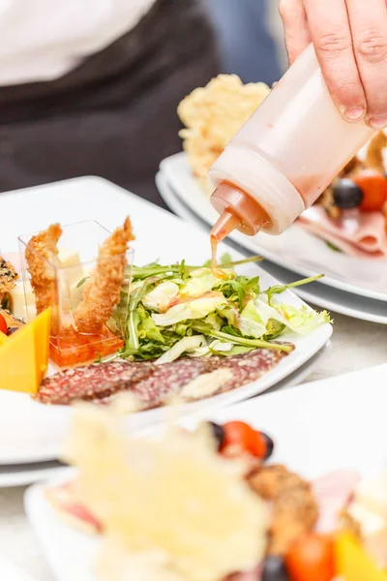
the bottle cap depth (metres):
0.618
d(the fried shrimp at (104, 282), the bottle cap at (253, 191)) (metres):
0.095
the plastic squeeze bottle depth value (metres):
0.623
